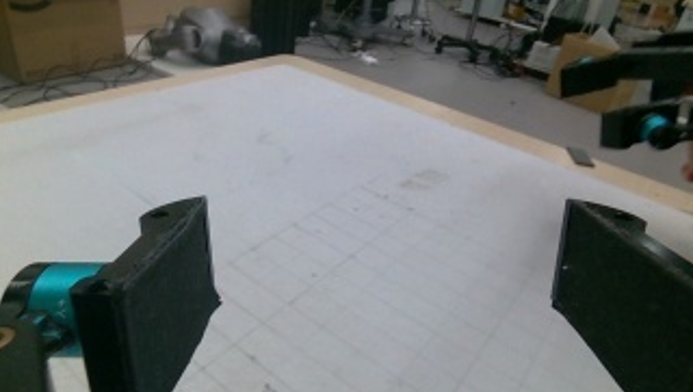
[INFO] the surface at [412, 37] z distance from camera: 3.8 metres.
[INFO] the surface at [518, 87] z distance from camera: 3.1 metres.
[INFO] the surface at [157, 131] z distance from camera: 0.4 metres.
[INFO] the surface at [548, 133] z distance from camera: 2.5 metres.
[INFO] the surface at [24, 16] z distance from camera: 2.0 metres.
